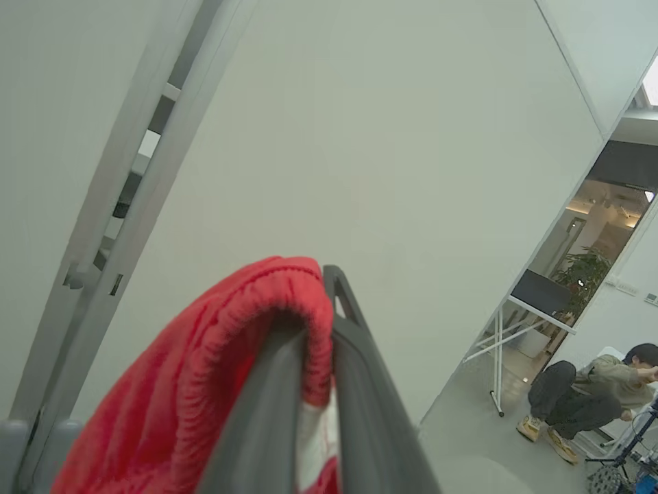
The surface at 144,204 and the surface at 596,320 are 138 inches apart.
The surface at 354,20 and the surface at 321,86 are 4 inches apart.
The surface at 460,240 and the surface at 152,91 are 27 inches apart.
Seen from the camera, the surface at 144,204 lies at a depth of 18 inches.
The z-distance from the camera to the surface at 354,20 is 19 inches.
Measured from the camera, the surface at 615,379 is 77 inches away.
